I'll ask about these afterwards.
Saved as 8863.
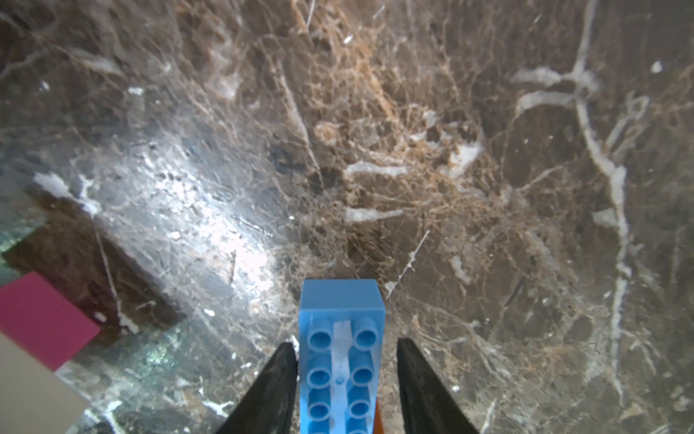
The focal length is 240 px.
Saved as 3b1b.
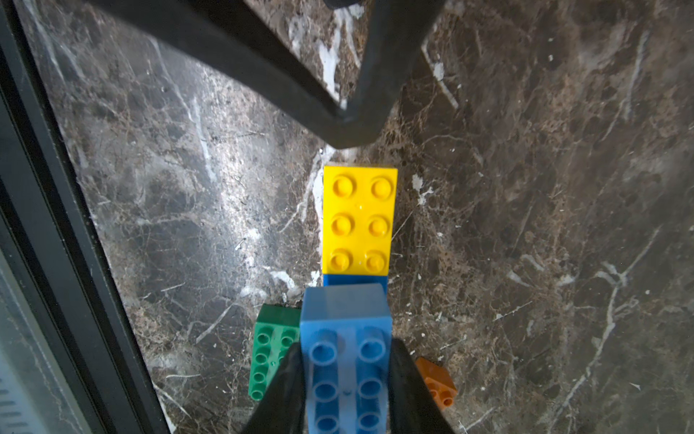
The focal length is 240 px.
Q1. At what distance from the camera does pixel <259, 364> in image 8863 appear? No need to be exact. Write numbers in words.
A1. Five inches

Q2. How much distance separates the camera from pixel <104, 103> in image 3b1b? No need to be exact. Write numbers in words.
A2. Six inches

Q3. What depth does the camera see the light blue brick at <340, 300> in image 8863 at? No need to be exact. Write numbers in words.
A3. Four inches

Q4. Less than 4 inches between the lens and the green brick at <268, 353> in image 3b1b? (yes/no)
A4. No

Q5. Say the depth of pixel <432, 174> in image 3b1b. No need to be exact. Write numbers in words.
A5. Six inches

